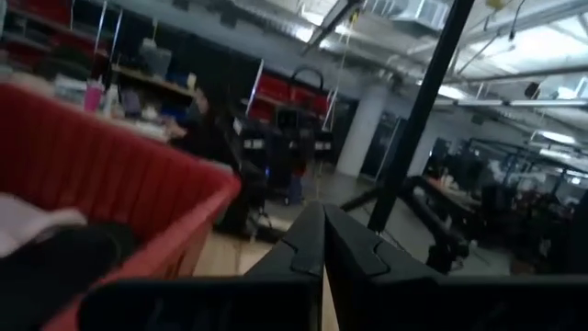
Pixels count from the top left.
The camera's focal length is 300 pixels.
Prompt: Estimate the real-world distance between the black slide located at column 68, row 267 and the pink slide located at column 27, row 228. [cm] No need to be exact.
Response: 9 centimetres

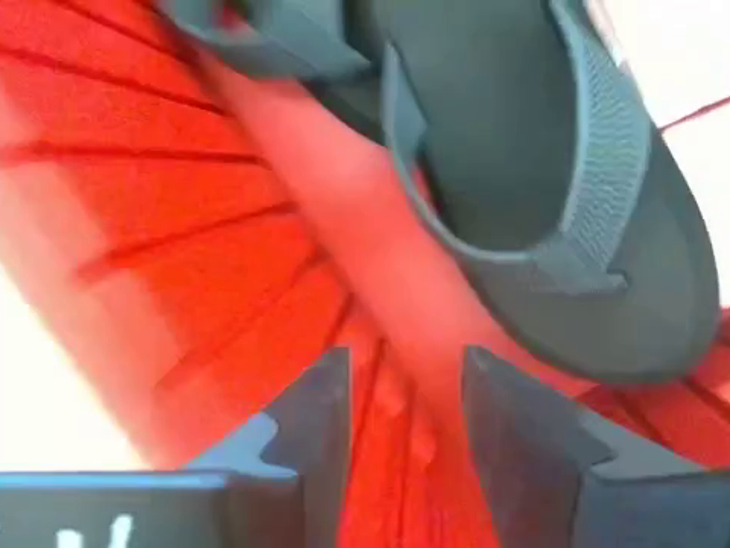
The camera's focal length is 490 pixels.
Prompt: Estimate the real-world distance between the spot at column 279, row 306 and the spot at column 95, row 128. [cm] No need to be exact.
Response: 8 centimetres

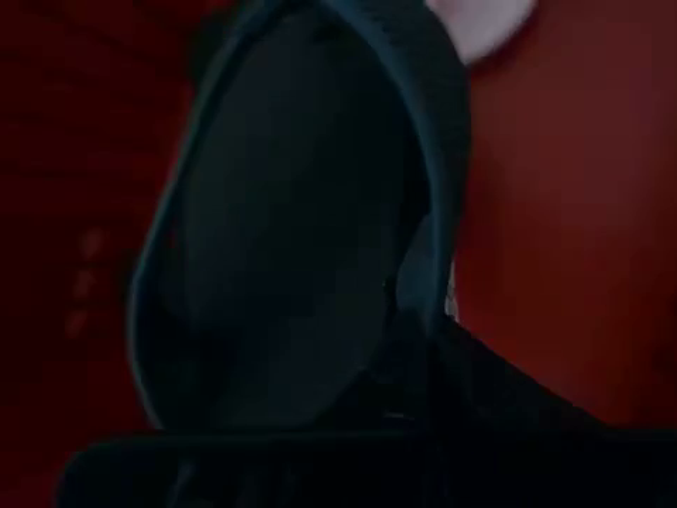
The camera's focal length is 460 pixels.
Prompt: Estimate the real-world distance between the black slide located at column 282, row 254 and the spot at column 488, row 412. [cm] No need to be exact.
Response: 11 centimetres

